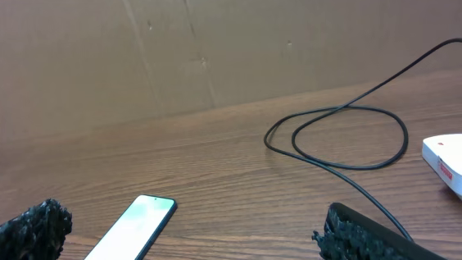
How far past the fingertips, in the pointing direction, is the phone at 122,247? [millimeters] 163 millimeters
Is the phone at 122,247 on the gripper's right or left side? Left
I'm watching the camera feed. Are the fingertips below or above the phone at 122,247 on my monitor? Above
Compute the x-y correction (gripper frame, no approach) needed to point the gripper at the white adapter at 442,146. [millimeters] 281 millimeters to the right / 85 millimeters down
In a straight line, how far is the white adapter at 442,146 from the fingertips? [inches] 14 inches
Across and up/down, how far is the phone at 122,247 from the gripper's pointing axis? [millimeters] 96 millimeters to the left / 216 millimeters down
